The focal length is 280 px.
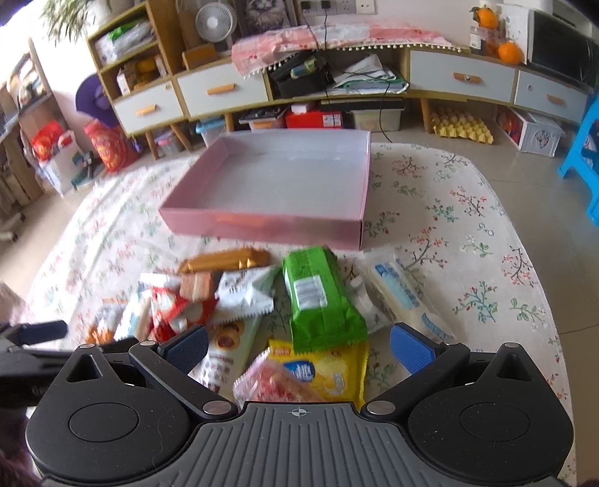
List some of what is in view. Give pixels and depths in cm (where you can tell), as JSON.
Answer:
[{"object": "long pale bread pack", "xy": [403, 292], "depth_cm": 23.1}, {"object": "small brown wafer", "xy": [198, 286], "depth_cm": 26.9}, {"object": "white crimped pack", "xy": [247, 290], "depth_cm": 23.2}, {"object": "green pack", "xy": [318, 300], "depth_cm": 20.3}, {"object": "gold bar", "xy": [225, 261], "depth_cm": 28.6}, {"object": "pink-speckled clear packet", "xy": [268, 383]}]

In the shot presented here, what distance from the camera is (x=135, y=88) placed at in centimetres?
93.8

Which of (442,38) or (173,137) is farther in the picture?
(173,137)

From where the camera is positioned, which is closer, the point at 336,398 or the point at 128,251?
the point at 336,398

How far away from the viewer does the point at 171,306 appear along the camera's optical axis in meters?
0.239

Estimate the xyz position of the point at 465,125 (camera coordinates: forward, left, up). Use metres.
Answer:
(0.979, -0.729, 0.587)

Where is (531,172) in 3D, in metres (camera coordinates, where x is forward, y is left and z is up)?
(0.809, -0.944, 0.353)

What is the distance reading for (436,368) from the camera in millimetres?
70

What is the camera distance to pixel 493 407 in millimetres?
47

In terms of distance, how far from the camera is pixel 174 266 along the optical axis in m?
0.317

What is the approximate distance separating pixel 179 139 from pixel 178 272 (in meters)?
1.124

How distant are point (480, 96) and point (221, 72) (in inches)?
40.31

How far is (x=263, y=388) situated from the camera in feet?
0.564

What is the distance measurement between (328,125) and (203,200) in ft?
2.712

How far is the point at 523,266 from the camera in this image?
0.776ft

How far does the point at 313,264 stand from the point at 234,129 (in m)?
1.106

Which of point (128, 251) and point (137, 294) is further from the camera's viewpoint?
point (128, 251)

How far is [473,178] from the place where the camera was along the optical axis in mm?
344
